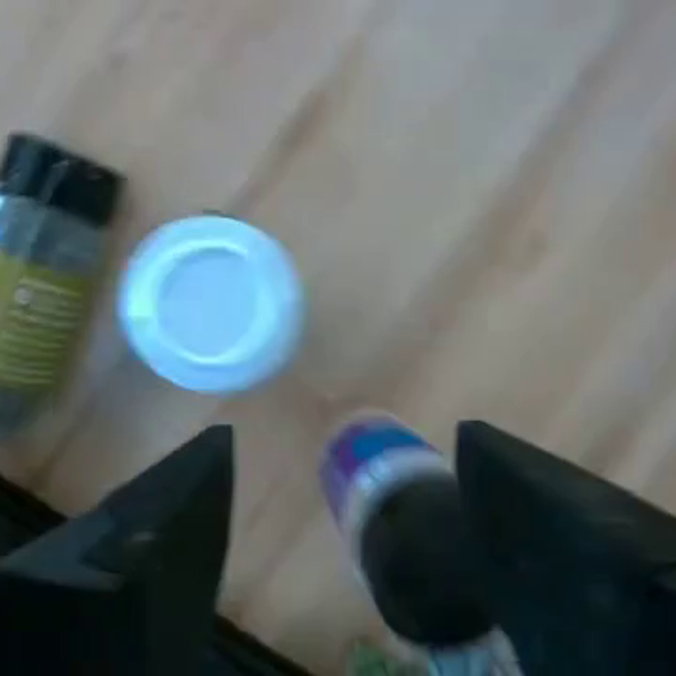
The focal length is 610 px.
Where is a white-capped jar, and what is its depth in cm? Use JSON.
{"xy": [213, 301], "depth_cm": 15.3}
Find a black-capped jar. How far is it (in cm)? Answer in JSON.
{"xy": [25, 280], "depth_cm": 21.3}
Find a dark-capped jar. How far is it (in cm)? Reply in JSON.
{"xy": [400, 536], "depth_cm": 17.4}
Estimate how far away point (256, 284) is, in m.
0.154
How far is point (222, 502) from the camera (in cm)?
9.1
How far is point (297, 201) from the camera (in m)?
0.260
